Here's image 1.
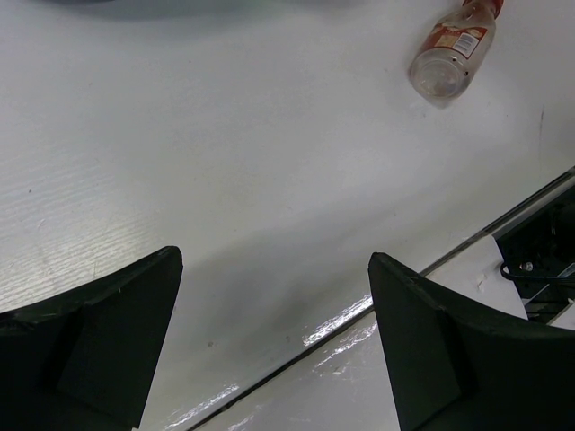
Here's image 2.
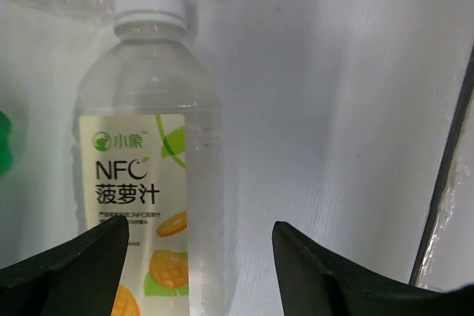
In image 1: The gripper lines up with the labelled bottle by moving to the right.
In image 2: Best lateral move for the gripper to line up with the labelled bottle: left.
